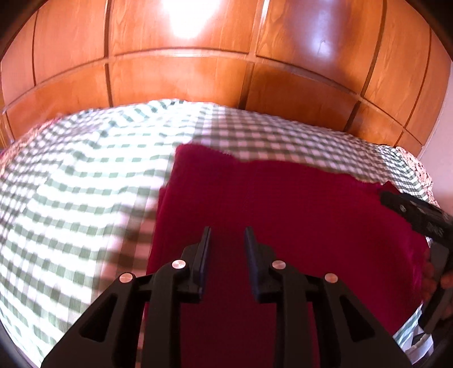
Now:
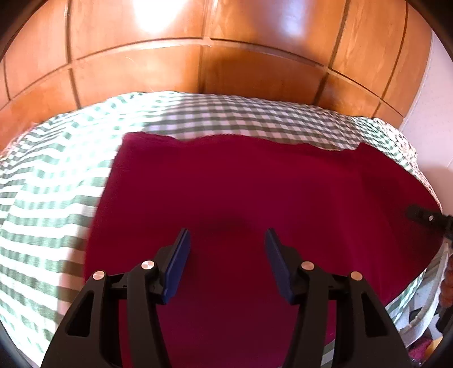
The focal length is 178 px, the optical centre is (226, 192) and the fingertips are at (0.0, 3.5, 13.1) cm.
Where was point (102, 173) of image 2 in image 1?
[150, 182]
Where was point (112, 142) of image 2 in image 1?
[160, 150]
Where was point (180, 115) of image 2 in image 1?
[230, 132]
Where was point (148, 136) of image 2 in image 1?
[209, 151]
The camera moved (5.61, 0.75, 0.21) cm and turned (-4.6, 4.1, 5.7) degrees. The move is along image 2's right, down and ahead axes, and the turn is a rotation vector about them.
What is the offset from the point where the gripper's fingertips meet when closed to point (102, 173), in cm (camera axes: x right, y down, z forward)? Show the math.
Same point in image 1: (150, 182)
Lens distortion: too large to triangulate
Depth ≈ 18.9 cm
Right of the camera ≈ -16.1 cm
Down from the camera ≈ -2.5 cm
Offset = (right, down, depth) − fingertips = (-16.1, -2.5, 18.9) − (0.0, 3.5, 13.1) = (-16.1, -6.0, 5.8) cm
Between the fingers? no
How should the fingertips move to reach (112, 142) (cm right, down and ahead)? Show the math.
Same point in image 1: (160, 150)
Lens distortion: too large to triangulate
Depth ≈ 22.4 cm
Right of the camera ≈ -17.5 cm
Down from the camera ≈ -7.7 cm
Offset = (right, down, depth) − fingertips = (-17.5, -7.7, 22.4) − (0.0, 3.5, 13.1) = (-17.5, -11.2, 9.3) cm
Between the fingers? no
